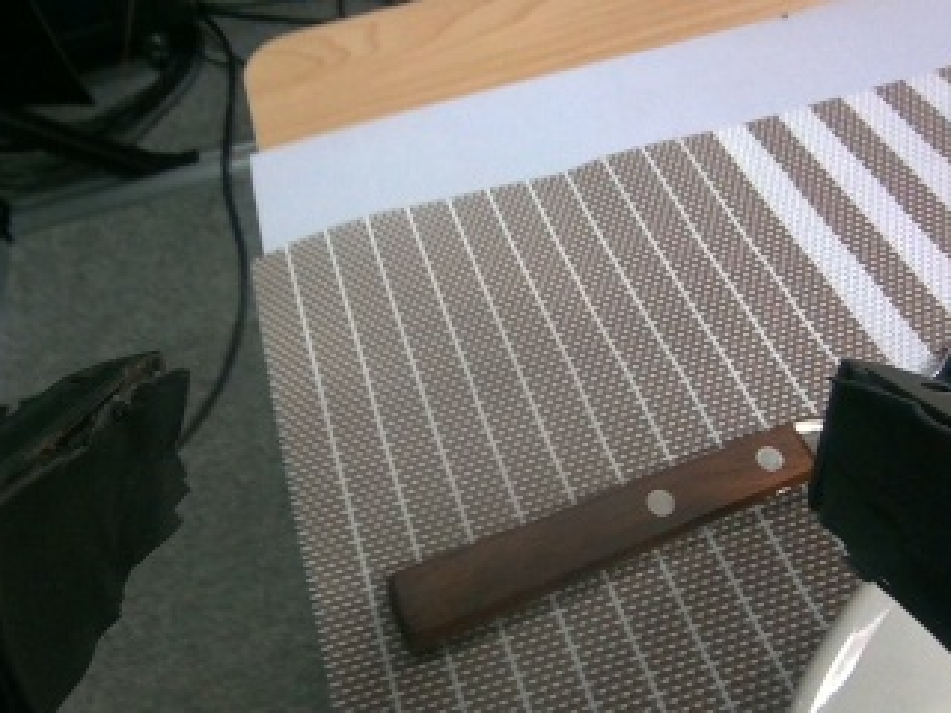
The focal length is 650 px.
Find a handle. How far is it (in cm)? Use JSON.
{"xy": [482, 577], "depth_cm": 13.5}
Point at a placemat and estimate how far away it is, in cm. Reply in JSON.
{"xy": [536, 334], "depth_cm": 16.9}
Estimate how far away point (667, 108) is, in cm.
20.7
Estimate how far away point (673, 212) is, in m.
0.19
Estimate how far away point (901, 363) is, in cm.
15.7
